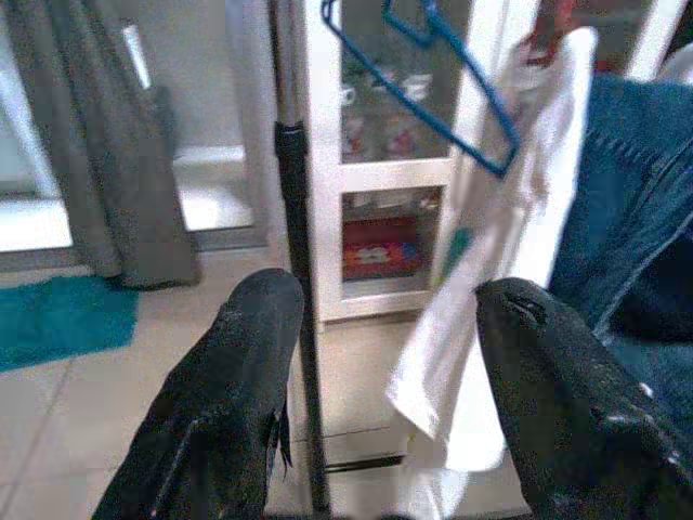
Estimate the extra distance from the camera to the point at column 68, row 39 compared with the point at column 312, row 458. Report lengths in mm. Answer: about 188 millimetres
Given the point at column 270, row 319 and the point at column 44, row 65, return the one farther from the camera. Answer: the point at column 44, row 65
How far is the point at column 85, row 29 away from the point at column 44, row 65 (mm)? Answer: about 115 millimetres
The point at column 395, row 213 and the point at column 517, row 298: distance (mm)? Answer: about 963 millimetres
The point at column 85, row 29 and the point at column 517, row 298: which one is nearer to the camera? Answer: the point at column 517, row 298
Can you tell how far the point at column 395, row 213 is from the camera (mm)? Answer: about 1036 millimetres
